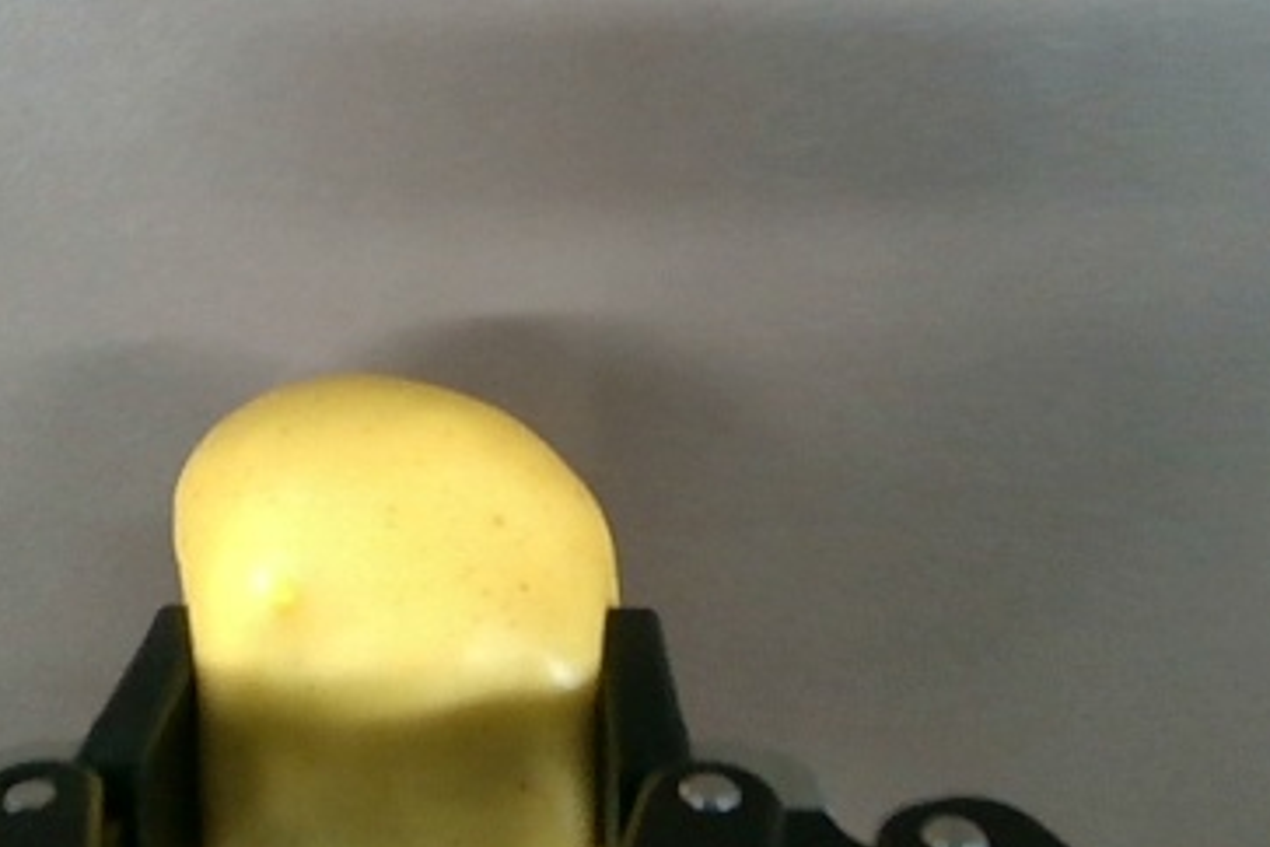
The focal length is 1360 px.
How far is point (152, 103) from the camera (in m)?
0.190
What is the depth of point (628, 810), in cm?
12.5
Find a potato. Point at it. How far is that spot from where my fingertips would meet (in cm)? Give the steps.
Where the fingertips would meet: pixel (408, 741), depth ≈ 16.4 cm
Potato: pixel (393, 691), depth ≈ 13.3 cm
Forward = object depth - fingertip depth = 13.3 - 16.4 = -3.1 cm
Right of the fingertips ≈ 0.1 cm
Down from the fingertips ≈ -1.7 cm
Straight-line distance = sqrt(forward^2 + right^2 + down^2) = sqrt((-3.1)^2 + 0.1^2 + (-1.7)^2) = 3.5 cm
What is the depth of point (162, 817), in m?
0.132
